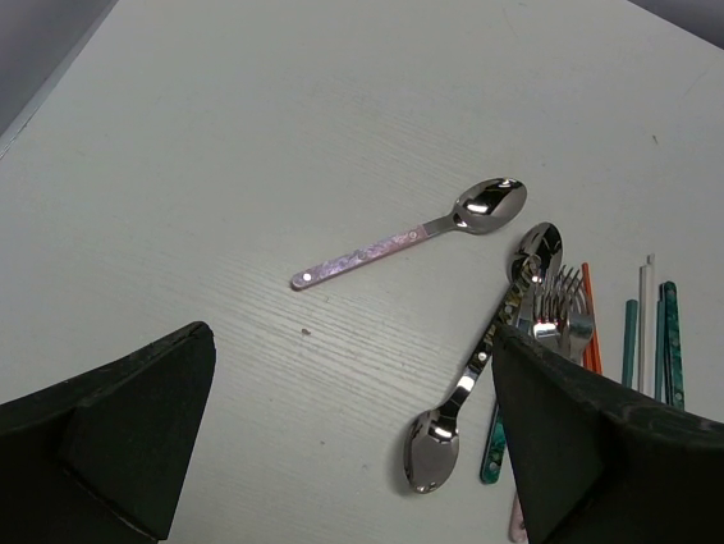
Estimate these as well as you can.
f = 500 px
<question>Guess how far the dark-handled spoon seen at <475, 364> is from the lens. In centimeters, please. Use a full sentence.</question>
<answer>The dark-handled spoon seen at <475, 364> appears at a camera distance of 38.2 centimeters.</answer>
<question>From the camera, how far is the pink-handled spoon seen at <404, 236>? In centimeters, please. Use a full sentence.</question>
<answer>The z-distance from the camera to the pink-handled spoon seen at <404, 236> is 40.4 centimeters.</answer>
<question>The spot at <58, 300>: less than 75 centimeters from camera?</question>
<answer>Yes.</answer>
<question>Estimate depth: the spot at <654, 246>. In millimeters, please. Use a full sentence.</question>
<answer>The spot at <654, 246> has a depth from the camera of 462 millimeters.</answer>
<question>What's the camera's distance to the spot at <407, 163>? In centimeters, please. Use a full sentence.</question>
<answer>From the lens, the spot at <407, 163> is about 43.2 centimeters away.</answer>
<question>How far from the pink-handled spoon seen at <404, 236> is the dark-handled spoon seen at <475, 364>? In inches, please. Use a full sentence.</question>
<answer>The straight-line distance between the dark-handled spoon seen at <475, 364> and the pink-handled spoon seen at <404, 236> is 4.5 inches.</answer>
